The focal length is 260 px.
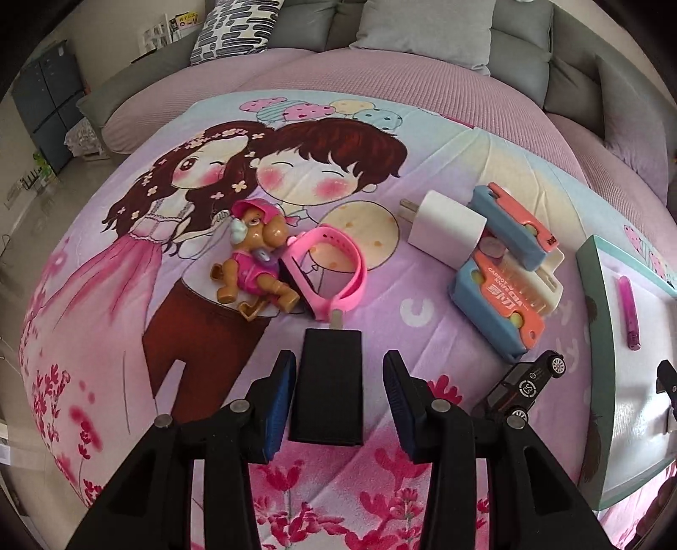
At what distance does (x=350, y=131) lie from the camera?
0.770 feet

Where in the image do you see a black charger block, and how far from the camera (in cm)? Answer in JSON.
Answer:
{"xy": [329, 387], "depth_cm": 10.1}

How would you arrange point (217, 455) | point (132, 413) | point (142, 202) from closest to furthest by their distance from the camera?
point (217, 455) → point (132, 413) → point (142, 202)

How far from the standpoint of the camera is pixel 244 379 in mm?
134

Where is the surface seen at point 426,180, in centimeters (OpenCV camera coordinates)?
(7.7, -9.7, 20.1)

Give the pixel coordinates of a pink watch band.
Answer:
[326, 266]

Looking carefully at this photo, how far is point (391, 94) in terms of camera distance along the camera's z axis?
32.2cm

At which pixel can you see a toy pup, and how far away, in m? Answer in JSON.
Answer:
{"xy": [253, 262], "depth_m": 0.146}

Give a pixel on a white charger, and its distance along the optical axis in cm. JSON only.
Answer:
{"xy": [446, 226], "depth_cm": 14.3}

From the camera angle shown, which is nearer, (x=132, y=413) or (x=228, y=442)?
(x=228, y=442)

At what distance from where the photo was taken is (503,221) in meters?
0.136

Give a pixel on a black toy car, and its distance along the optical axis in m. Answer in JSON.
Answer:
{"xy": [525, 387], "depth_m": 0.104}

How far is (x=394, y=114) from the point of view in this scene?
0.262 meters

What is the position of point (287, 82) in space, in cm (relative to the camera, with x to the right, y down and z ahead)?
(-9.5, -39.5, 36.7)

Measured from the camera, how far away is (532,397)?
99mm

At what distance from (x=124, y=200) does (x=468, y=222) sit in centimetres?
33.3

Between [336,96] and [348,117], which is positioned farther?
[336,96]

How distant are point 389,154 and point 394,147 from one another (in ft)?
0.051

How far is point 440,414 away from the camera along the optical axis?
0.073 metres

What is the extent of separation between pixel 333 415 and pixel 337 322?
5.0 cm

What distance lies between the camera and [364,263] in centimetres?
15.4

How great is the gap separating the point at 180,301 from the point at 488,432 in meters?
0.186
